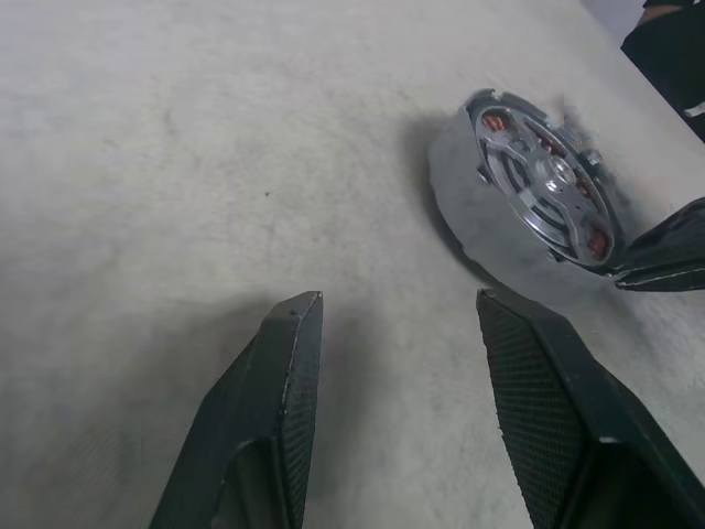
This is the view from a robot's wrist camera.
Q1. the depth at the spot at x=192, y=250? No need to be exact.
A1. Roughly 4in.

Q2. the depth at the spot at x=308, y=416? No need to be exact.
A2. Roughly 3in.

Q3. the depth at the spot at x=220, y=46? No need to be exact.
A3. Roughly 6in.

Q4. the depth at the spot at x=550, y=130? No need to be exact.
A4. Roughly 8in.

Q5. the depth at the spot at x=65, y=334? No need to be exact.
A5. Roughly 3in.

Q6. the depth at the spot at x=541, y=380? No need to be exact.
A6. Roughly 3in.

